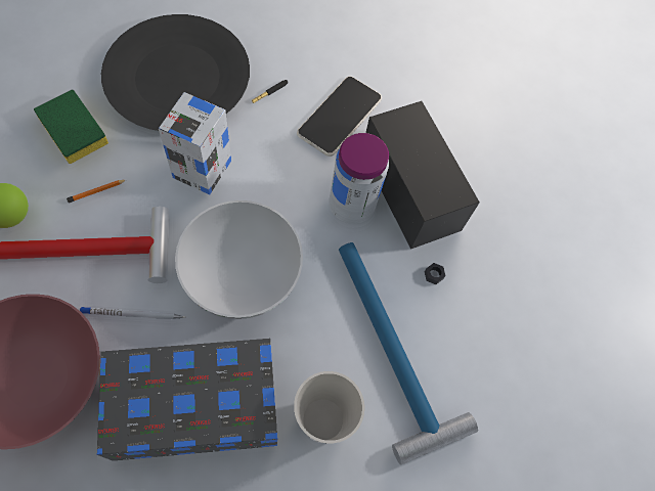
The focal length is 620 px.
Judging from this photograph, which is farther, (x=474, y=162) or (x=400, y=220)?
(x=474, y=162)

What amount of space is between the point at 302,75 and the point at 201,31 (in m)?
0.19

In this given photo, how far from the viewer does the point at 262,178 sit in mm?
960

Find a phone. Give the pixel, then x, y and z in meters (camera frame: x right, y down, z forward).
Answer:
(339, 116), at (0.019, -0.209, 1.008)

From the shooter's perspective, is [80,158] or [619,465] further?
[80,158]

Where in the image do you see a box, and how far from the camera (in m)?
[422, 176], 0.874 m

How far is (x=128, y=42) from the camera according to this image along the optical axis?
1.03 meters

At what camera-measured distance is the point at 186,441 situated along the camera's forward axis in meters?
0.72

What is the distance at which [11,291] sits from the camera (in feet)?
2.81

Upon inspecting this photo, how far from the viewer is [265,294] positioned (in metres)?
0.88

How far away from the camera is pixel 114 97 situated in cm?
97.9

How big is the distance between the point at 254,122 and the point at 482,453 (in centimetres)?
59.7

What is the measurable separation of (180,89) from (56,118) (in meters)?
0.20

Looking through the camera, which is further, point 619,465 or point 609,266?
point 609,266

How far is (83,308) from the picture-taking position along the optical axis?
84.5 cm

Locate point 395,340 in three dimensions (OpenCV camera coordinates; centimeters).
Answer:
(9.2, 12.8, 84.5)

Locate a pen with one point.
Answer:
[130,313]

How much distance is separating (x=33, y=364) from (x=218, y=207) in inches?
12.73

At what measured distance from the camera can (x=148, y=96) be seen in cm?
100.1

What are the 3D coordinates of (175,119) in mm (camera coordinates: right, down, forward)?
(-206, -171, 835)

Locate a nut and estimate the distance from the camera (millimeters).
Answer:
(438, 270), 913 millimeters
